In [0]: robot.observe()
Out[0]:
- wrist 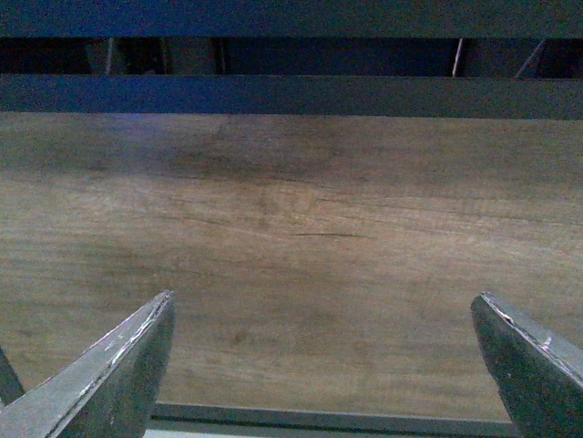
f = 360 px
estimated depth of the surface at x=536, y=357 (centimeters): 7.7
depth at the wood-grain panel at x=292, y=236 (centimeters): 34.4
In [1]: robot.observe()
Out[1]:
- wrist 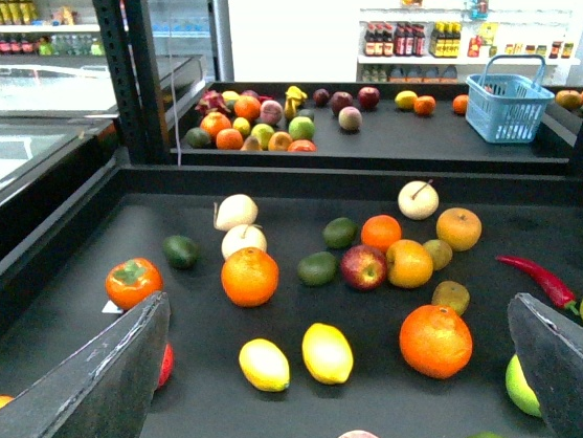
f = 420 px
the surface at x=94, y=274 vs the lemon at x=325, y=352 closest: lemon at x=325, y=352
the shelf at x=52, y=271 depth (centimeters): 80.5
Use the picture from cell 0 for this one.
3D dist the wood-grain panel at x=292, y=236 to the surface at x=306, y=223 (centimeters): 2.0
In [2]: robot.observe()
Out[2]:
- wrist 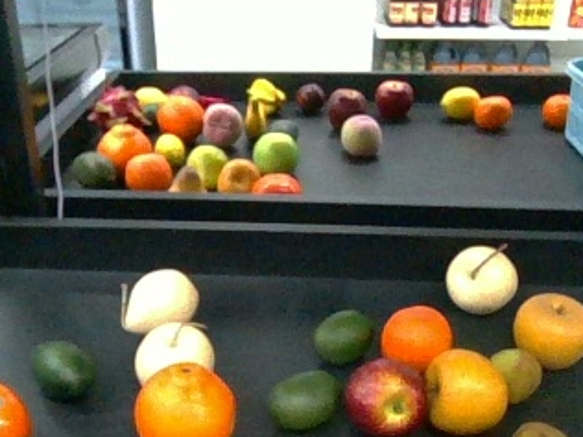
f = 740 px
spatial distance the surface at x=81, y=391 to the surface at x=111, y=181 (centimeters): 65.7
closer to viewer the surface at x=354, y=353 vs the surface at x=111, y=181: surface at x=354, y=353
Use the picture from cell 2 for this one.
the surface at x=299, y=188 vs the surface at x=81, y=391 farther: surface at x=299, y=188
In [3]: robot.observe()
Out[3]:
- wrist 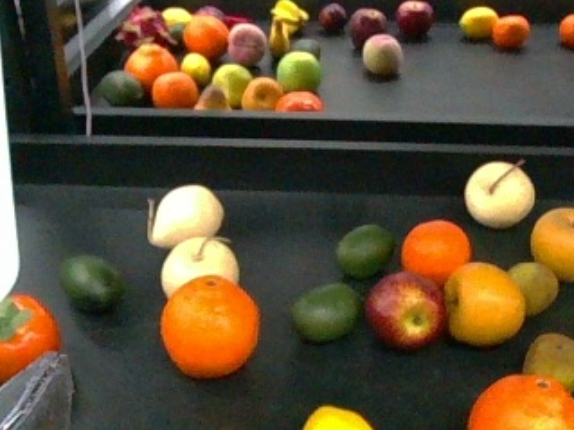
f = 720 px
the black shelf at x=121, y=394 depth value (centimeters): 71.2
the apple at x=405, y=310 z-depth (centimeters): 73.4
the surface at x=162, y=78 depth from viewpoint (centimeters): 136.4
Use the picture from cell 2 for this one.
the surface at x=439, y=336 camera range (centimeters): 82.8
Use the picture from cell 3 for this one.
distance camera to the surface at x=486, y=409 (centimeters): 59.5
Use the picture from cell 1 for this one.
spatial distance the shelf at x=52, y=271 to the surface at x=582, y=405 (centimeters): 89.5
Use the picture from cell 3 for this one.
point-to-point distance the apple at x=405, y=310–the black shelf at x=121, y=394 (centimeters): 29.8
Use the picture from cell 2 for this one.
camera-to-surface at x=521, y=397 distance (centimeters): 78.6
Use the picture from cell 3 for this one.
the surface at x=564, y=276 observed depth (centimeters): 84.9
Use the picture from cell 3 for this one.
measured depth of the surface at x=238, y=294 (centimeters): 71.9
